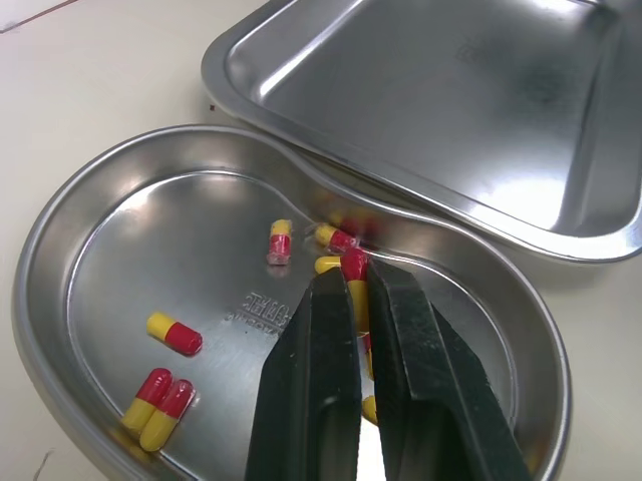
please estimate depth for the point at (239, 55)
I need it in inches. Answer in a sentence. Seen from the camera, the point at (239, 55) lies at a depth of 7.5 inches.
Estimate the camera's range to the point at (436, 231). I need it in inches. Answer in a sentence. The camera's distance to the point at (436, 231) comes out to 5.7 inches.
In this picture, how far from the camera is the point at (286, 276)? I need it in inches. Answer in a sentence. Seen from the camera, the point at (286, 276) lies at a depth of 5.8 inches.
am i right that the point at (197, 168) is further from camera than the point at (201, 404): yep
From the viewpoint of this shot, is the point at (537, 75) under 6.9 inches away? nope
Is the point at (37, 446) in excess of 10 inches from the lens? nope
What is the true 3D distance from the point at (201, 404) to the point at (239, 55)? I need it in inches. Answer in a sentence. The vector from the point at (201, 404) to the point at (239, 55) has a length of 6.2 inches.
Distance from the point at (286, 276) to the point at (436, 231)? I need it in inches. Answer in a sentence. Measured point to point, the point at (436, 231) and the point at (286, 276) are 2.3 inches apart.
